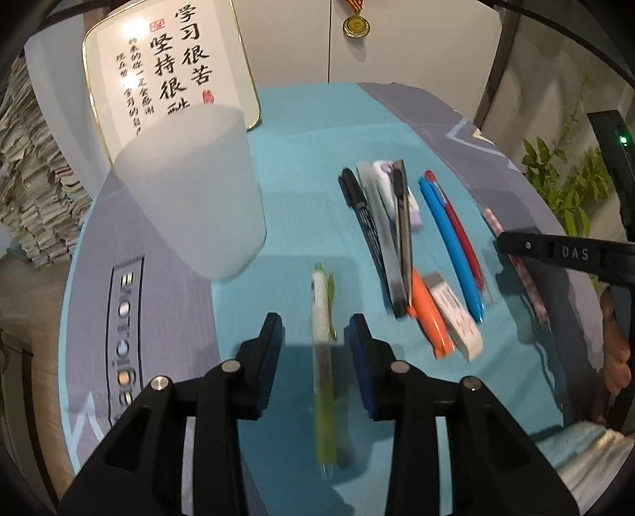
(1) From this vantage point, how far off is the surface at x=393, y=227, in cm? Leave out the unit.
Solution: 16.8
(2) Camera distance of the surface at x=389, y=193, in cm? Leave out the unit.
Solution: 18.4
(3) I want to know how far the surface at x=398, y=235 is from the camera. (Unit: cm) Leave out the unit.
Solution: 16.2
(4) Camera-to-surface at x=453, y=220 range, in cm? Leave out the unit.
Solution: 17.9
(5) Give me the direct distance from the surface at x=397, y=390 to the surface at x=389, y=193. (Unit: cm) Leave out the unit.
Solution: 15.4
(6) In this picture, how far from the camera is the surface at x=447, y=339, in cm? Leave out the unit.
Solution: 12.7
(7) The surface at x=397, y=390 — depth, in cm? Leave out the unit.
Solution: 6.6
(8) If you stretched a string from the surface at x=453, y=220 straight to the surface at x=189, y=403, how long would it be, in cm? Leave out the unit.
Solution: 20.9
